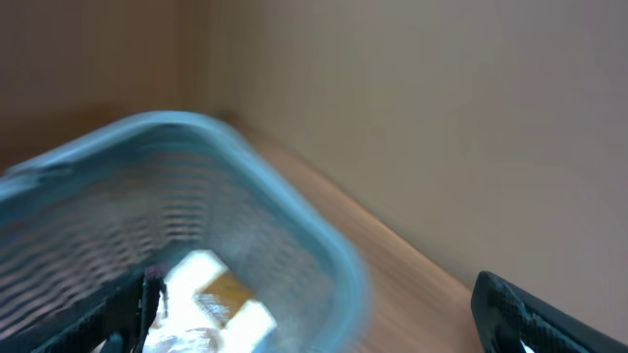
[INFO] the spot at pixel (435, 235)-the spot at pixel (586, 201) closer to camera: the spot at pixel (586, 201)
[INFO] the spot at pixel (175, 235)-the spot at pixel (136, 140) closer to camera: the spot at pixel (136, 140)
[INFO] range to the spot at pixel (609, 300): 530 mm
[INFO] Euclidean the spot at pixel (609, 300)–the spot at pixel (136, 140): 750 mm
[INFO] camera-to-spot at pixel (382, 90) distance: 543 mm
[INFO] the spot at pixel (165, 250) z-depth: 491 mm
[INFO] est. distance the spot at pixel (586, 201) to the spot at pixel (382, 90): 347 mm
